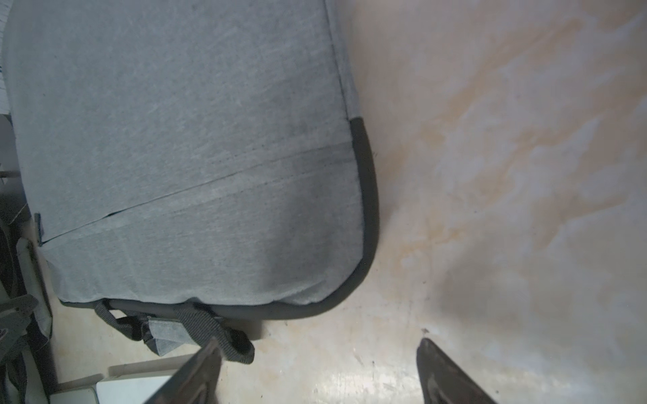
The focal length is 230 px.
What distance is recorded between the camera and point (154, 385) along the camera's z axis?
0.774 ft

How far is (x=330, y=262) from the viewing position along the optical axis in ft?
0.378

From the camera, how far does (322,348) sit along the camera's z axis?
140mm

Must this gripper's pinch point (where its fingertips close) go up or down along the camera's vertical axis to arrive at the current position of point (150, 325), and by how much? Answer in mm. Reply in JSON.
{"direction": "down", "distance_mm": 41}

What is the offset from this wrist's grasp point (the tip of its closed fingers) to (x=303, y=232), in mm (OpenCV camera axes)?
(-9, -40, 20)

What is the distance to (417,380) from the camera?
0.115 meters

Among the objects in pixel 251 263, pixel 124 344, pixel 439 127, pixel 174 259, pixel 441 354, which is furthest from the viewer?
pixel 124 344

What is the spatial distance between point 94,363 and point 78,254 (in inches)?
8.90

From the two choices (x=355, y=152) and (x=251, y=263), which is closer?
(x=355, y=152)

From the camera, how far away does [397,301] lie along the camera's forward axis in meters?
0.117

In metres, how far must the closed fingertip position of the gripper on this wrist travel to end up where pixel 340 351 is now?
0.049

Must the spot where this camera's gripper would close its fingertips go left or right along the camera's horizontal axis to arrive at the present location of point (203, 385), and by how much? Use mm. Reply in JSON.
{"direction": "left", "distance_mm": 41}

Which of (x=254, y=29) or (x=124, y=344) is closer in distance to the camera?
(x=254, y=29)

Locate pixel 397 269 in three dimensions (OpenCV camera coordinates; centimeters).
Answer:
(3.9, 2.8, 11.5)

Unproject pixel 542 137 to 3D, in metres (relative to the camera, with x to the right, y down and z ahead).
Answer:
(0.085, -0.026, 0.087)

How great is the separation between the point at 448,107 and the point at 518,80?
2.5 centimetres

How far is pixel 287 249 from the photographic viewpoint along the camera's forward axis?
0.388 feet

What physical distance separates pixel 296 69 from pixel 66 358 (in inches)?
21.66

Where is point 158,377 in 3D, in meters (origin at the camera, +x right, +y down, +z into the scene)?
(-0.165, 0.159, 0.231)

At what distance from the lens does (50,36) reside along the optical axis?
166 millimetres

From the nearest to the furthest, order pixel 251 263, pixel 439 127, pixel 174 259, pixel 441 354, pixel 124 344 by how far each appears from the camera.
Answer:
1. pixel 441 354
2. pixel 439 127
3. pixel 251 263
4. pixel 174 259
5. pixel 124 344

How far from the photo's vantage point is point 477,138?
0.315ft

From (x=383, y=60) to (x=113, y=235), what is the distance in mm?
217

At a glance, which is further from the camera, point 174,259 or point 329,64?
point 174,259

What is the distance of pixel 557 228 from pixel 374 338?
0.304 ft

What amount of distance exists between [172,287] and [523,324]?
0.195m

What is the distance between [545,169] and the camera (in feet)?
0.286
